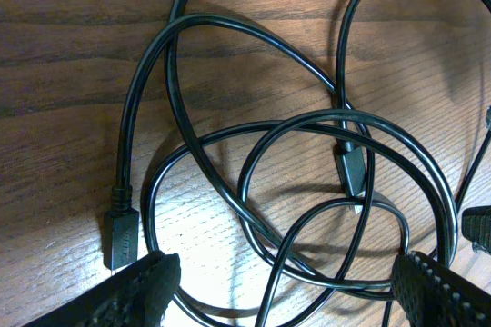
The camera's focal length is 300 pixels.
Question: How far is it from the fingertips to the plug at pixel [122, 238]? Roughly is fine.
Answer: About 6 cm from the plug at pixel [122, 238].

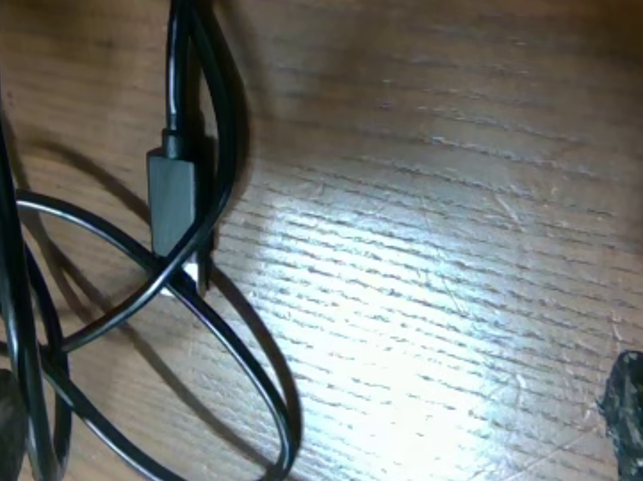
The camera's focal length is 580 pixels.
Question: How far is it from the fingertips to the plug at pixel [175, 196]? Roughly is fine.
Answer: About 6 cm from the plug at pixel [175, 196].

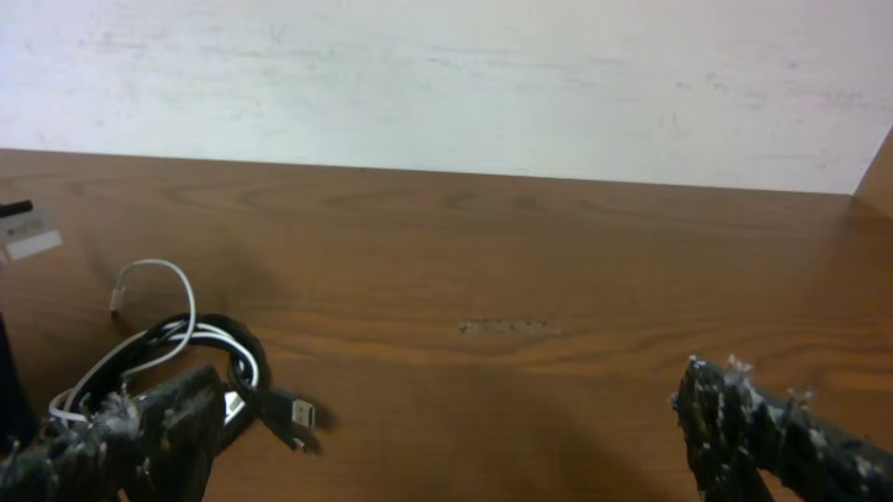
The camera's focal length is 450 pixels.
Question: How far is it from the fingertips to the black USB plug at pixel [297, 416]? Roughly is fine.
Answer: About 19 cm from the black USB plug at pixel [297, 416].

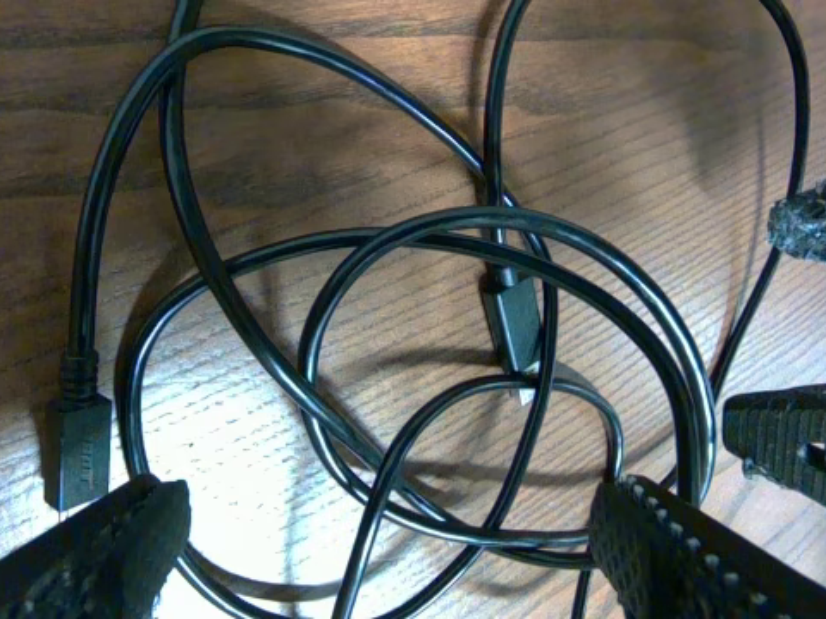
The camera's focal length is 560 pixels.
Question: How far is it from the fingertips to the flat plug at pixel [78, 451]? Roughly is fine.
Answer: About 6 cm from the flat plug at pixel [78, 451].

